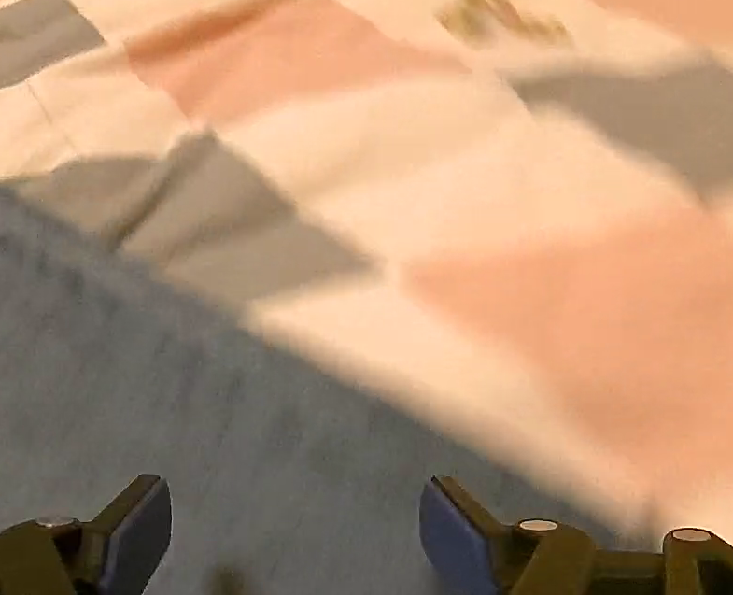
**How far is the surface at (664,591) from me, looking through this camera?
A) 13.3 centimetres
B) 23.9 centimetres
C) 42.9 centimetres
D) 7.4 centimetres**
D)

**For this image, is the surface at (659,145) less than 73 centimetres away from the camera?
A) Yes
B) No**
A)

**How far does the surface at (566,266) sit from the surface at (275,512)?
A) 14.9 centimetres
B) 7.0 centimetres
C) 3.3 centimetres
D) 1.5 centimetres**
A)

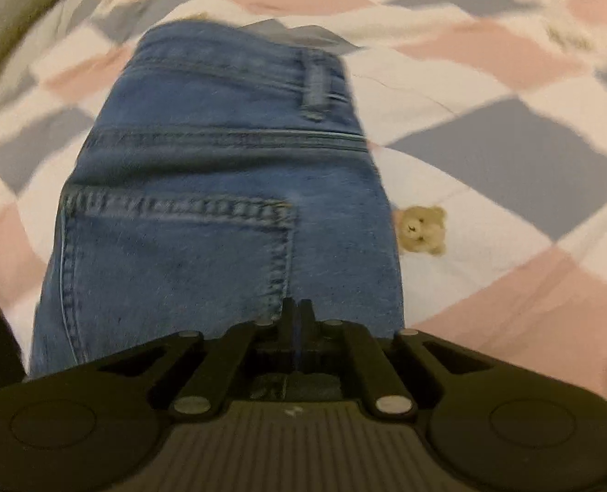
**How far is the surface at (482,308) from me, looking through this camera?
A) 34.7 centimetres
B) 18.3 centimetres
C) 66.0 centimetres**
B)

**For this image, is the surface at (186,179) less than 40 centimetres away from the camera?
A) Yes
B) No**
A)

**How far does the surface at (432,229) sit from the surface at (529,255)?
A) 6.9 centimetres
B) 3.8 centimetres**
A)

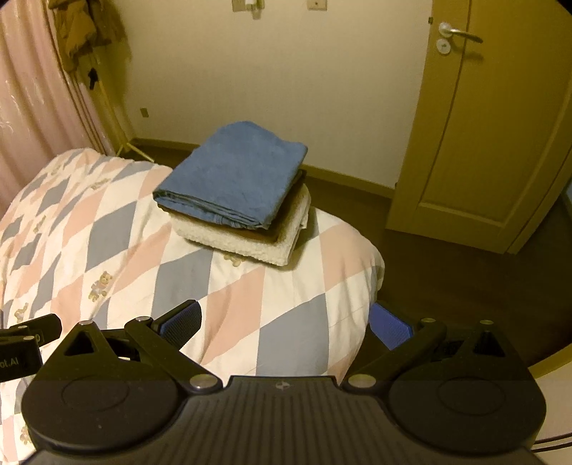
**How far is the surface at (299,78) from me, looking through this camera?
A) 75.7 centimetres
B) 189.0 centimetres
C) 119.6 centimetres**
C)

**For this image, is the surface at (141,411) less than 3 centimetres away from the camera?
A) No
B) Yes**
A)

**How far does the surface at (364,192) sit from the surface at (475,253)?
A) 73.9 centimetres
B) 123.6 centimetres**
A)

